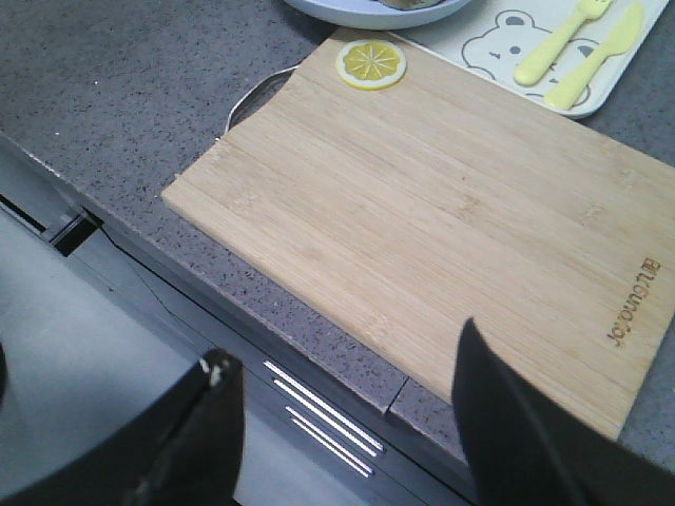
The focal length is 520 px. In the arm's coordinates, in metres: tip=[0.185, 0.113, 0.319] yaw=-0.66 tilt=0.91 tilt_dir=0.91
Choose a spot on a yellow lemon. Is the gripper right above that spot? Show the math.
Yellow lemon: at (369, 63)
Where the gripper would land: (348, 488)
Error right in the picture ~ 0.025 m
Error up in the picture ~ 0.319 m
Picture right, in the arm's axes = (cos(yaw), sin(yaw)) = (cos(-0.66), sin(-0.66)) = (0.790, -0.613)
Picture up, in the arm's axes = (-sin(yaw), cos(yaw)) = (0.613, 0.790)
Move = error right * picture right + error up * picture up = 0.025 * (0.790, -0.613) + 0.319 * (0.613, 0.790) = (0.215, 0.237) m
New position = tip + move = (0.185, 0.113) + (0.215, 0.237) = (0.400, 0.350) m
Length of the move = sqrt(0.215**2 + 0.237**2) = 0.320 m
Lined up (within 0.02 m)? 0.320 >= 0.02, so no
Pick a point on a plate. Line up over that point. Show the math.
Plate: at (371, 18)
Where the gripper would land: (348, 488)
Error right in the picture ~ 0.026 m
Error up in the picture ~ 0.347 m
Picture right, in the arm's axes = (cos(yaw), sin(yaw)) = (cos(-0.66), sin(-0.66)) = (0.790, -0.613)
Picture up, in the arm's axes = (-sin(yaw), cos(yaw)) = (0.613, 0.790)
Move = error right * picture right + error up * picture up = 0.026 * (0.790, -0.613) + 0.347 * (0.613, 0.790) = (0.233, 0.258) m
New position = tip + move = (0.185, 0.113) + (0.233, 0.258) = (0.418, 0.371) m
Length of the move = sqrt(0.233**2 + 0.258**2) = 0.348 m
Lined up before moving (within 0.02 m)? 0.348 >= 0.02, so no
